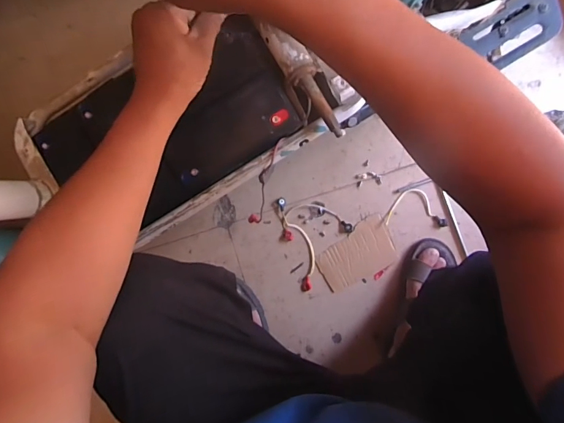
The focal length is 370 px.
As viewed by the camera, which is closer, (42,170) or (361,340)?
(42,170)

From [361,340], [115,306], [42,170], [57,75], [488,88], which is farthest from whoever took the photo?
[57,75]

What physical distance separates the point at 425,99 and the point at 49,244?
31.1 cm

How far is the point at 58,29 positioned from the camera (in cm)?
89.2

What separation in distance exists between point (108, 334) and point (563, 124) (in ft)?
2.875

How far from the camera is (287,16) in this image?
228 millimetres

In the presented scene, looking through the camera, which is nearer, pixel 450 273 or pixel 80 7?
pixel 450 273

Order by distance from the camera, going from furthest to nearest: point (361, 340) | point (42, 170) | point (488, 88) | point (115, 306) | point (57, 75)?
point (57, 75) > point (361, 340) > point (42, 170) > point (115, 306) > point (488, 88)

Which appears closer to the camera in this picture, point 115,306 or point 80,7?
point 115,306

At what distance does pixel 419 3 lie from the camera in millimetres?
482

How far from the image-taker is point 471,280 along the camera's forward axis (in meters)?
0.357

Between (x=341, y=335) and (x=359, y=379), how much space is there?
0.320 m

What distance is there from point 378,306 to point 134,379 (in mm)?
543

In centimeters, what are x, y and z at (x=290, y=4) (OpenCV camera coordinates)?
(0.6, -12.3, 22.3)

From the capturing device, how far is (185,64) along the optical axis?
1.276ft

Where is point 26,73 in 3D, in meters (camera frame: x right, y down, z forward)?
(-0.568, -0.308, 0.883)

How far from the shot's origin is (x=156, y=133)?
0.383 metres

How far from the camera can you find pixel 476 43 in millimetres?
528

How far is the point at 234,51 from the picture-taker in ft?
1.566

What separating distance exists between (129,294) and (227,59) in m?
0.304

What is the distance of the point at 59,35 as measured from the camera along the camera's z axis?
88.9cm

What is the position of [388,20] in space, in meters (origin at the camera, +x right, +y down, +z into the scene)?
(0.065, -0.116, 0.222)

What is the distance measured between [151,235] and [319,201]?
1.230 ft
